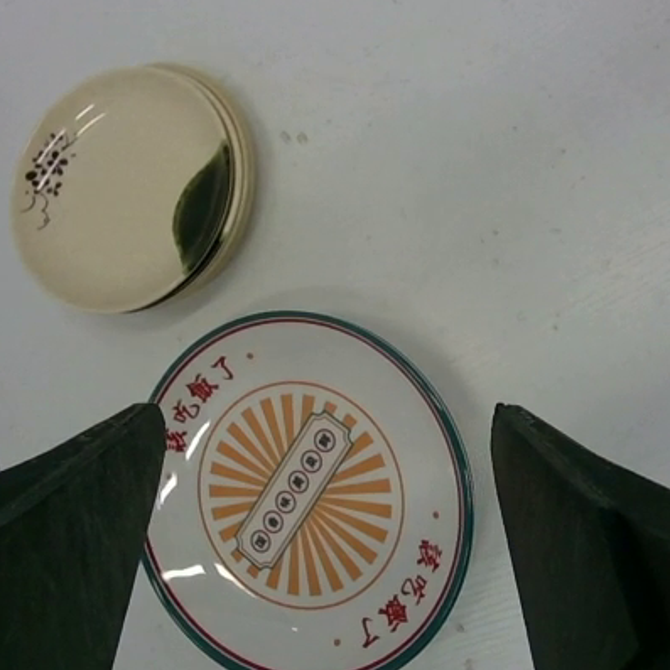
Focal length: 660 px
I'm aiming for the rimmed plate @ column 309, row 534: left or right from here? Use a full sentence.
The lateral correction needed for the rimmed plate @ column 309, row 534 is to the left.
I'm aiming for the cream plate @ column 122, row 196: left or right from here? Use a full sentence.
The lateral correction needed for the cream plate @ column 122, row 196 is to the left.
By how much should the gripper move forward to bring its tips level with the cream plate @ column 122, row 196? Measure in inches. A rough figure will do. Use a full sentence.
The forward offset of the cream plate @ column 122, row 196 from the gripper's fingertips along the gripper's axis is 10 in.
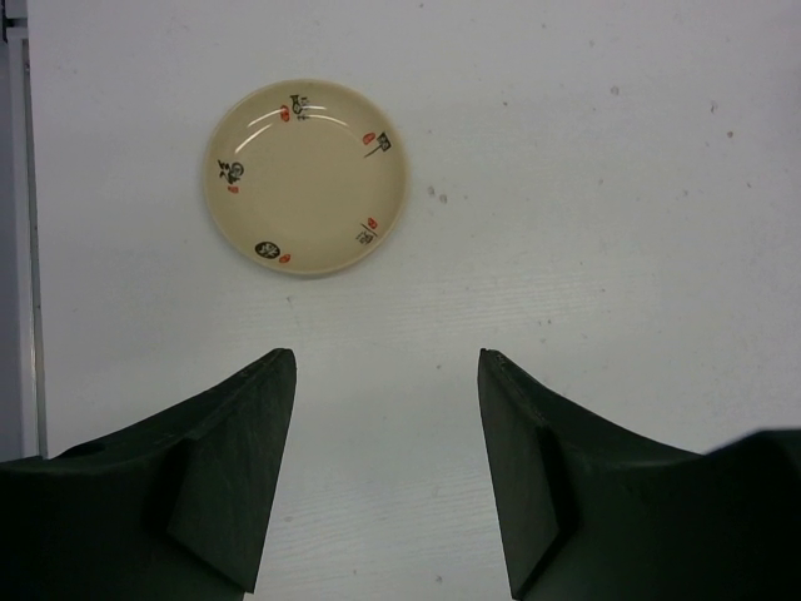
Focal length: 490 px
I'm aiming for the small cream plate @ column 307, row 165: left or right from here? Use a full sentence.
The lateral correction needed for the small cream plate @ column 307, row 165 is to the left.
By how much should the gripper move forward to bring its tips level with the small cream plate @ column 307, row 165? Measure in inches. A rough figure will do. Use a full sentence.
The forward offset of the small cream plate @ column 307, row 165 from the gripper's fingertips along the gripper's axis is 9 in.
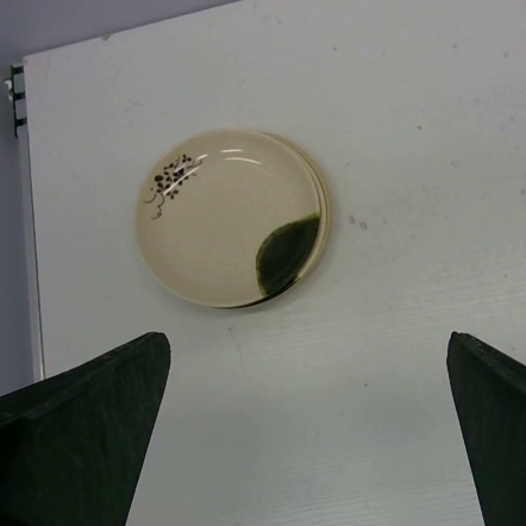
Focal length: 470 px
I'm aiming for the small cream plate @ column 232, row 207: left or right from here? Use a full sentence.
The lateral correction needed for the small cream plate @ column 232, row 207 is to the left.
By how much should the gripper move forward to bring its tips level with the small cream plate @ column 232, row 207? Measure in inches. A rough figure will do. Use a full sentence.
The forward offset of the small cream plate @ column 232, row 207 from the gripper's fingertips along the gripper's axis is 9 in.
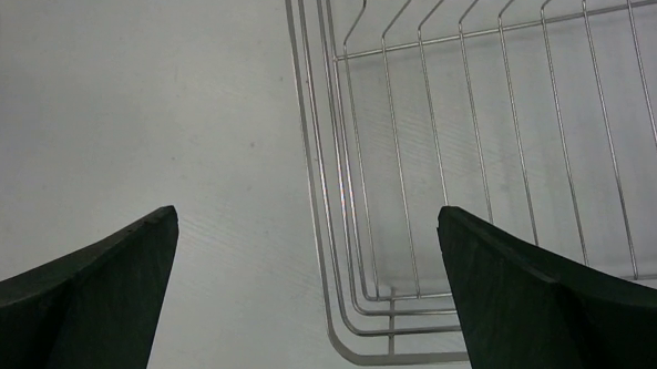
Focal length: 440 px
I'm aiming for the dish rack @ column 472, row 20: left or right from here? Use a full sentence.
The lateral correction needed for the dish rack @ column 472, row 20 is to the right.
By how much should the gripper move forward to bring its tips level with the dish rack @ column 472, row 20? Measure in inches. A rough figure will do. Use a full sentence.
The forward offset of the dish rack @ column 472, row 20 from the gripper's fingertips along the gripper's axis is 9 in.
